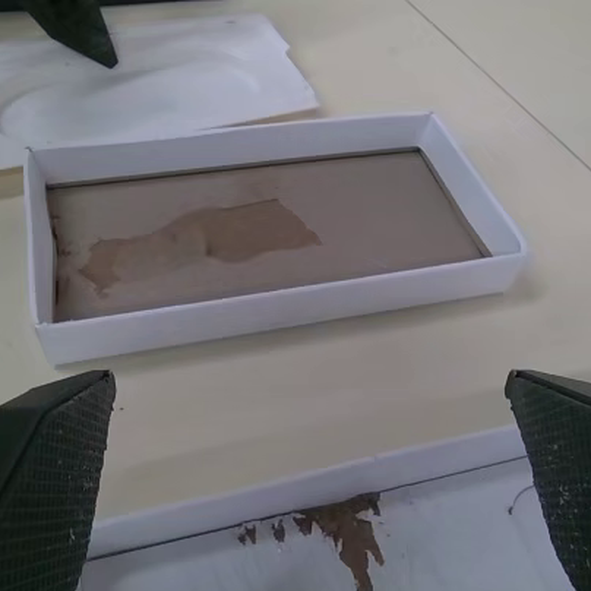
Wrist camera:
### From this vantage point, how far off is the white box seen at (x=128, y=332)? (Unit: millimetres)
I'd estimate 194 mm.

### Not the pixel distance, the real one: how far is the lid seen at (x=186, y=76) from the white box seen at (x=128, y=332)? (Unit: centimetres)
Roughly 19.0 cm in a straight line.

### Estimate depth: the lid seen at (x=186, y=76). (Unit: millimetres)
317 mm, roughly.

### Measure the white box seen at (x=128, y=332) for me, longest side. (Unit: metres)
About 0.191 m.

